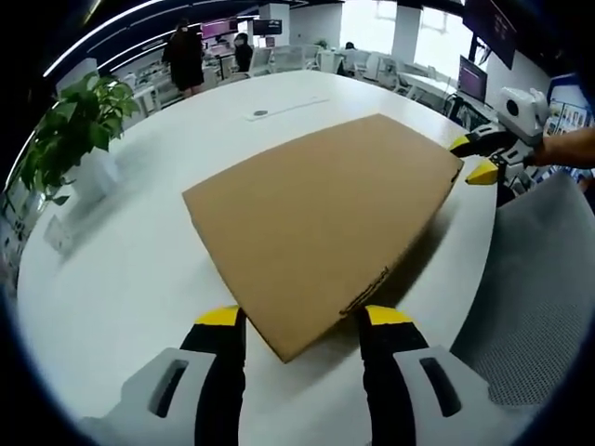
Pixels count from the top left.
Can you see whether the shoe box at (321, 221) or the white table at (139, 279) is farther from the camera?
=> white table
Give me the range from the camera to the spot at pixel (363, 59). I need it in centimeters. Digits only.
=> 338.5
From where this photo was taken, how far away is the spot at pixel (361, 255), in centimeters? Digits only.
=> 11.3
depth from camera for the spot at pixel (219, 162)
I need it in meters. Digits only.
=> 0.330
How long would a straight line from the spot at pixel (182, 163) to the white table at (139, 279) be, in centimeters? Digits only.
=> 25.0
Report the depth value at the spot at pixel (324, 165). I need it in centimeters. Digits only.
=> 16.7
